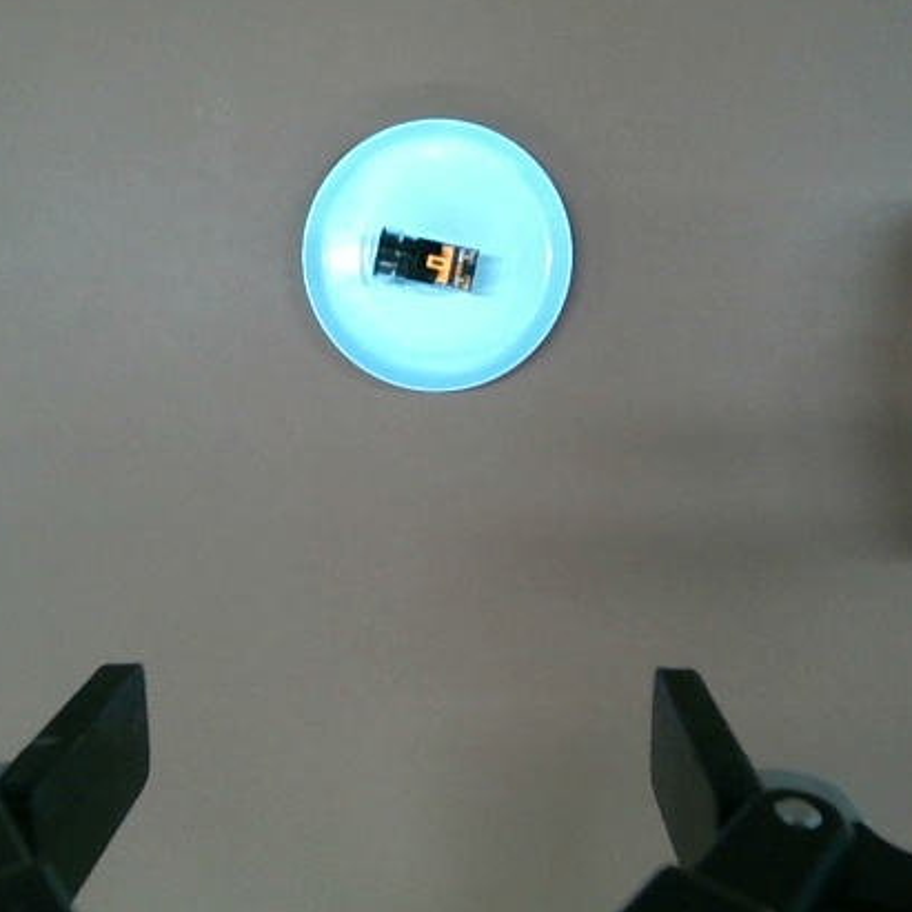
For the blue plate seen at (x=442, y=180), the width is 18.6 cm.
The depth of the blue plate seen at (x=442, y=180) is 59.5 cm.
